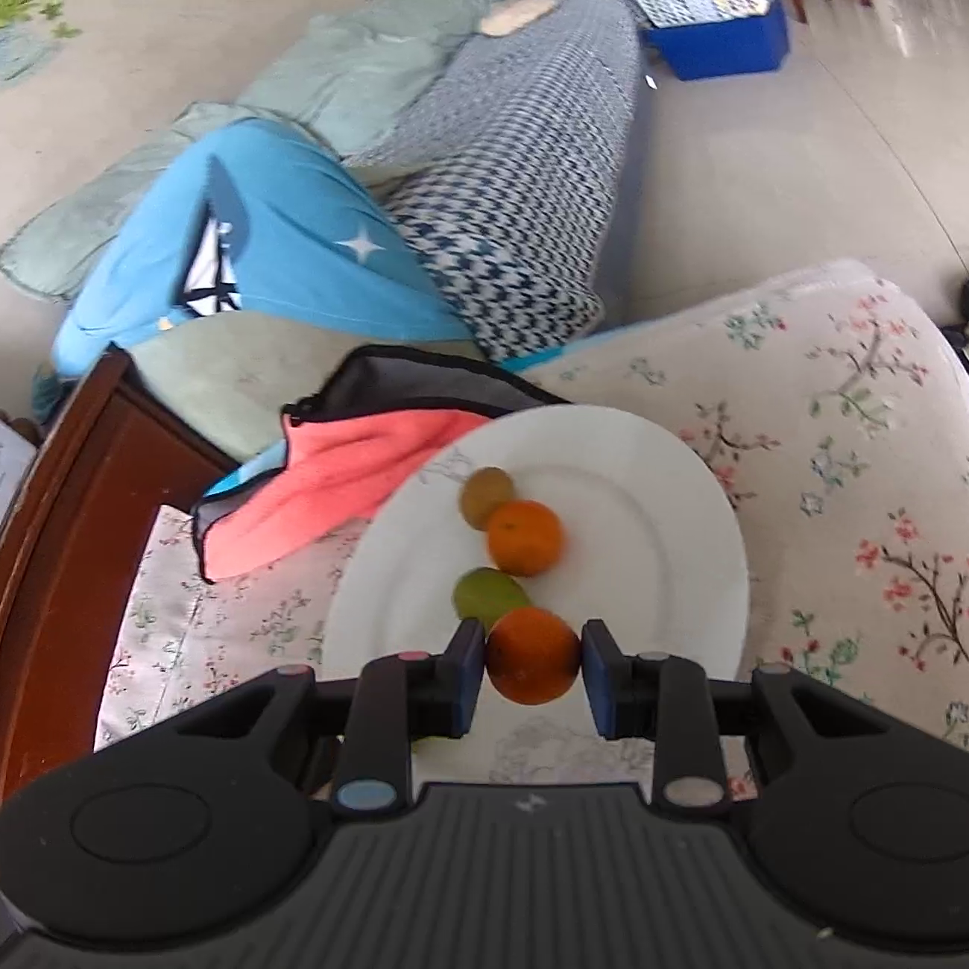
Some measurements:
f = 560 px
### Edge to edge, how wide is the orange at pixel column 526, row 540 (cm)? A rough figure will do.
3cm.

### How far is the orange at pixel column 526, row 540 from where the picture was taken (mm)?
224mm.

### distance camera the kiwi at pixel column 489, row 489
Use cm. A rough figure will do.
25cm.

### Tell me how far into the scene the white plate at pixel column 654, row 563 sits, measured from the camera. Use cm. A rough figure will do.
21cm.

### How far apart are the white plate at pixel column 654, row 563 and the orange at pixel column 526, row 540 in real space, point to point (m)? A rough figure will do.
0.05m.

